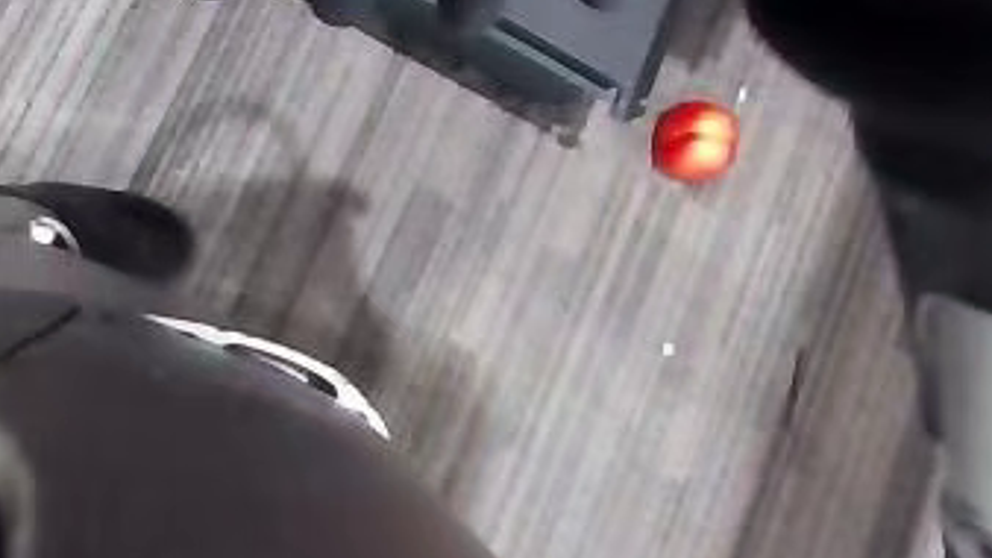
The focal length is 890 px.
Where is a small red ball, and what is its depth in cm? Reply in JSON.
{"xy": [694, 136], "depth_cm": 65.7}
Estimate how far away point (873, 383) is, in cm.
76.5
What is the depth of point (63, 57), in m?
0.567
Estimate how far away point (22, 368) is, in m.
0.144
